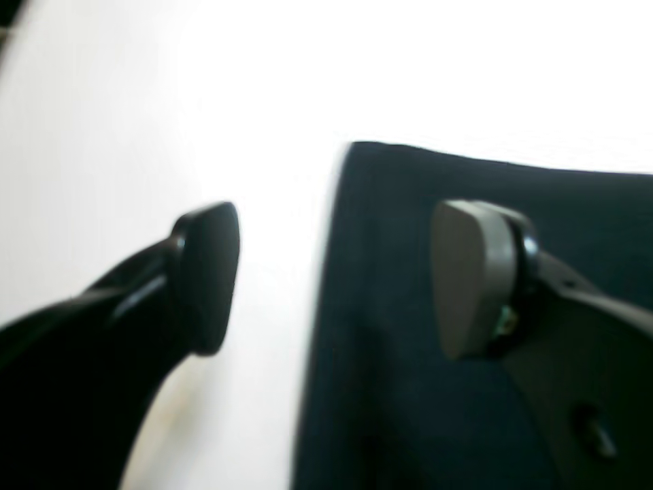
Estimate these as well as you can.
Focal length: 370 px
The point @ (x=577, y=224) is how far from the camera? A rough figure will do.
203 mm

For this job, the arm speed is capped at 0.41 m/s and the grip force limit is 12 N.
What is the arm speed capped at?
0.41 m/s

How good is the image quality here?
Blurry, with an overexposed background

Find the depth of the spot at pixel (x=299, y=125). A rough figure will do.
216 mm

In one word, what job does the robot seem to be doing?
Folding

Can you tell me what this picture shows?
Two dark gripper fingers are held open over a bright white surface, with a plain dark navy piece of what looks like fabric lying on it.

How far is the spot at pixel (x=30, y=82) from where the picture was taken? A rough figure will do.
234 mm

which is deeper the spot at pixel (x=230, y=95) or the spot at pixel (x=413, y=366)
the spot at pixel (x=230, y=95)

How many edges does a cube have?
12 edges

